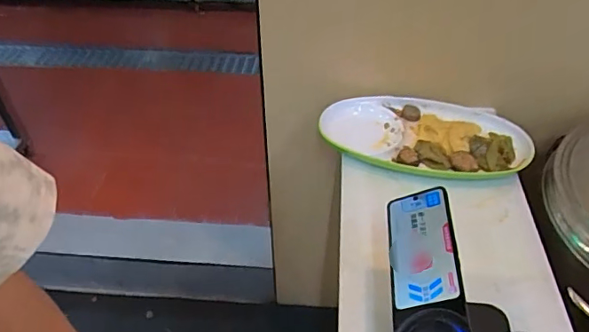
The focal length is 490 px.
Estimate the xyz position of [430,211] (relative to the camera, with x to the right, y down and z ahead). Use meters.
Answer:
(0.159, 0.053, 0.574)

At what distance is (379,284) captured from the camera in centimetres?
68.1

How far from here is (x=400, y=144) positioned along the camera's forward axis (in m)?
0.854

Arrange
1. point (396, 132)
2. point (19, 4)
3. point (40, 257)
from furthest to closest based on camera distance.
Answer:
point (19, 4) → point (40, 257) → point (396, 132)

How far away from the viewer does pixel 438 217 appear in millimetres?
561

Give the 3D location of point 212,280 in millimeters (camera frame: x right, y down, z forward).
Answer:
(-236, 330, 1414)

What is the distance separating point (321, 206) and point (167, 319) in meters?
0.629

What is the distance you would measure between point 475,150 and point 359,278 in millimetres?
311

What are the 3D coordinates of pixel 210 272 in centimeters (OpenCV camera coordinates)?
(-23.7, 30.0, 139.3)

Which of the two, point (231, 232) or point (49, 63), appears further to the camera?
point (49, 63)

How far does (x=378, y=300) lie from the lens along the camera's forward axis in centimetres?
66.5

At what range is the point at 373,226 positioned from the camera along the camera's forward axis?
2.435 ft

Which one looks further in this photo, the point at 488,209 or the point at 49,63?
the point at 49,63

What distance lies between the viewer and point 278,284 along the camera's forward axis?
141.0 cm

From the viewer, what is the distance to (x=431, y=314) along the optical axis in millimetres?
490

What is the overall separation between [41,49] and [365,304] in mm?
1993

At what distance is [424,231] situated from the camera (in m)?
0.564

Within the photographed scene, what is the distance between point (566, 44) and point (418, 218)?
1.939ft

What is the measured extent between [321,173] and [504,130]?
0.448m

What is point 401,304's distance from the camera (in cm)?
51.3

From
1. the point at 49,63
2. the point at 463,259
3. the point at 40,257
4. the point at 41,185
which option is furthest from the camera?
the point at 49,63

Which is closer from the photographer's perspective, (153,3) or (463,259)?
(463,259)

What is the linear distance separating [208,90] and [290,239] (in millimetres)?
828
